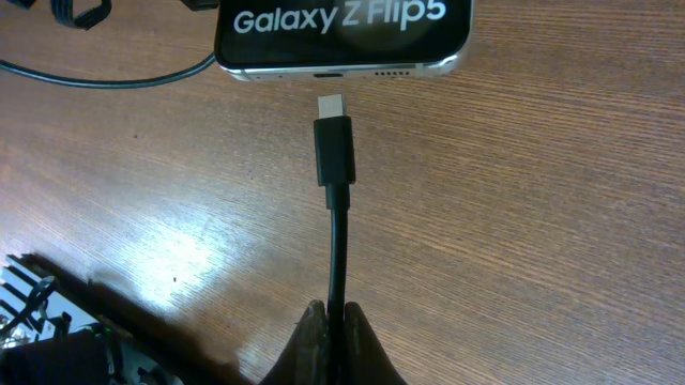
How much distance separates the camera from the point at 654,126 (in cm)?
18.1

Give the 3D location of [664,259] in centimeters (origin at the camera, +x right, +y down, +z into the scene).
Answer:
(16.5, 3.5, 17.5)

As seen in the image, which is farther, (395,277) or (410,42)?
(395,277)

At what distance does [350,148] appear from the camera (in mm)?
92

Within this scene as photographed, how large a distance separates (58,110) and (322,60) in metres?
0.46

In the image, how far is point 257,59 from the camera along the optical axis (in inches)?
3.79

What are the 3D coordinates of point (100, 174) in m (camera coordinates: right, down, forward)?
(-0.254, -0.017, 0.365)

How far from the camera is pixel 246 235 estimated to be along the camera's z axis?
280mm

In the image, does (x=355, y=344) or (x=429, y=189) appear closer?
(x=355, y=344)

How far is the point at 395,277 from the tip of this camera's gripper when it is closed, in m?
0.14

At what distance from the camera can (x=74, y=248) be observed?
1.215 ft

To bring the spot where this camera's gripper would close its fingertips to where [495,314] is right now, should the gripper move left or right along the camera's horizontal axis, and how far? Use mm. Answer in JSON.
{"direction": "right", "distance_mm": 91}

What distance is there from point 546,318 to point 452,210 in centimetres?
7.8

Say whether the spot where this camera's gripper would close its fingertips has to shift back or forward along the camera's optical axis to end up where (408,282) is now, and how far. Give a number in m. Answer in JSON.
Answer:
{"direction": "forward", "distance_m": 0.130}

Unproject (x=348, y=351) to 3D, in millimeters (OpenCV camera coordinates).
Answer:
(2, 31, 67)

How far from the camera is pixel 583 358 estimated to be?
0.18 m

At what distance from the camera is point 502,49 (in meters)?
0.21

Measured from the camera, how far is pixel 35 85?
0.43 metres

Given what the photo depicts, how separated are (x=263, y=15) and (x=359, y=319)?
84 millimetres

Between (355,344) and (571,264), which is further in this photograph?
(571,264)

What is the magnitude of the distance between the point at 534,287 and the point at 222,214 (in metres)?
0.23

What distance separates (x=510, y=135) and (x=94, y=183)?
0.40 m

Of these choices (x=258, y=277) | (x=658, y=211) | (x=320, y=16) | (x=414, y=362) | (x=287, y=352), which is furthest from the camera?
(x=258, y=277)

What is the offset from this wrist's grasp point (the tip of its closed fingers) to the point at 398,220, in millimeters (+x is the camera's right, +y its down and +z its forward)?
(40, -15, 136)

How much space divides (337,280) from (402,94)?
0.18 meters

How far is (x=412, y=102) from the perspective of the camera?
23.6 centimetres

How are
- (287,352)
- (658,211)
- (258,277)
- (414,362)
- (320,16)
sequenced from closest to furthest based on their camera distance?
(287,352)
(320,16)
(658,211)
(414,362)
(258,277)
